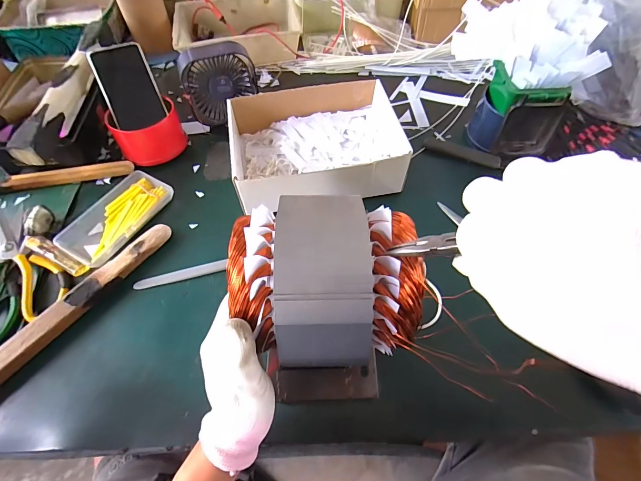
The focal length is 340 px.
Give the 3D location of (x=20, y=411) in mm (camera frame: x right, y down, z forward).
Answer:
(-331, 189, 374)

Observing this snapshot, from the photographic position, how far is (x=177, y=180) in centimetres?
53.5

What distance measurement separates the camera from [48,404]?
14.76 inches

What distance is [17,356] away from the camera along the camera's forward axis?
384mm

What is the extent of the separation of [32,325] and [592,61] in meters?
0.760

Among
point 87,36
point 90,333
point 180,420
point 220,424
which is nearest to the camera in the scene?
point 220,424

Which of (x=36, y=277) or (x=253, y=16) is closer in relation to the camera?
(x=36, y=277)

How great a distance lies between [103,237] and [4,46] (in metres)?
0.539

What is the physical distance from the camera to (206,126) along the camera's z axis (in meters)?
0.599

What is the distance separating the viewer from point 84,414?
369 mm

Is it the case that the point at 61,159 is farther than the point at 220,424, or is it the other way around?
the point at 61,159

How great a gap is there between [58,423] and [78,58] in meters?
0.534

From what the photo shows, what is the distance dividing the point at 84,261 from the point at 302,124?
0.373m

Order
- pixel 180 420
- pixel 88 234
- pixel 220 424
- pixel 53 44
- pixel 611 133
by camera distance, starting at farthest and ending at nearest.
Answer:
pixel 53 44 → pixel 611 133 → pixel 88 234 → pixel 180 420 → pixel 220 424

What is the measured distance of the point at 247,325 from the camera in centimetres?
24.7

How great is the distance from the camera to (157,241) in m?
0.470

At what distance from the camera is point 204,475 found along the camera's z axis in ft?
0.894

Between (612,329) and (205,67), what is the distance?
0.606 m

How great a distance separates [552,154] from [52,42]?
0.966 m

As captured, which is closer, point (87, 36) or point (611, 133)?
point (611, 133)

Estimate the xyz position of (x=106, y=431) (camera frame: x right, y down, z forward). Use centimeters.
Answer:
(-23.2, 20.7, 36.6)

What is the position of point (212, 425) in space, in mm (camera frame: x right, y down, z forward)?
(-90, 153, 281)

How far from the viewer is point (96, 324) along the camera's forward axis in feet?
1.377
